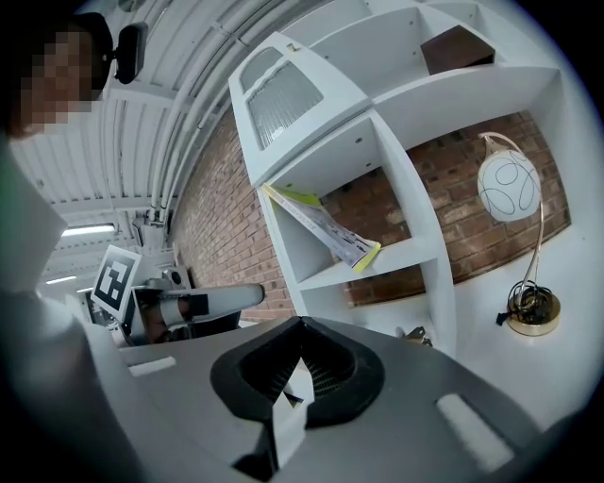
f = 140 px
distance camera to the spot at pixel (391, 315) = 384 mm
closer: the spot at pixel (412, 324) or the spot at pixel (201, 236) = The spot at pixel (412, 324)
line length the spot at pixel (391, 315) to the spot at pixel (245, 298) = 459 mm
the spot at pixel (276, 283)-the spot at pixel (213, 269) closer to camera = The spot at pixel (276, 283)
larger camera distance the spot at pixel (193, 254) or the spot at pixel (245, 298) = The spot at pixel (193, 254)
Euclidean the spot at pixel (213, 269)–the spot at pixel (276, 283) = 846 mm
